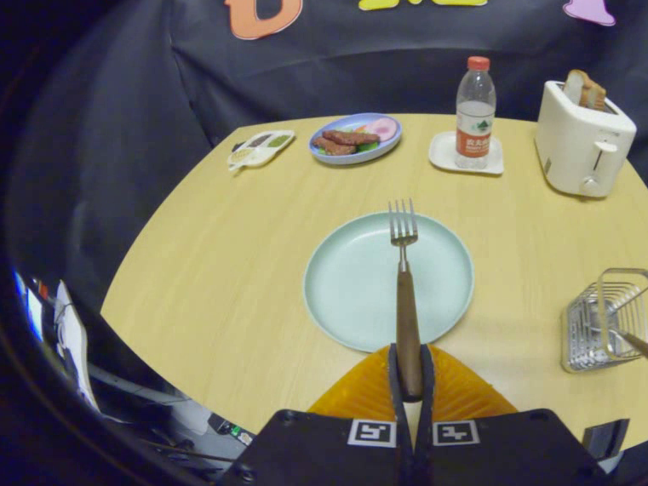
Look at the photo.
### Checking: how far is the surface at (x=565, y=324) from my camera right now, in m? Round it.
0.19 m.

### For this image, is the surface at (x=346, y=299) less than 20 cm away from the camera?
No

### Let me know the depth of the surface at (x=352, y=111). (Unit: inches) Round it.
It's roughly 30 in from the lens.

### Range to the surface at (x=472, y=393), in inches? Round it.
That's 3 in.

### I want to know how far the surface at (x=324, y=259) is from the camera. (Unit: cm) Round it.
It's about 37 cm away.

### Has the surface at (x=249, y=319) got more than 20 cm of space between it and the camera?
Yes

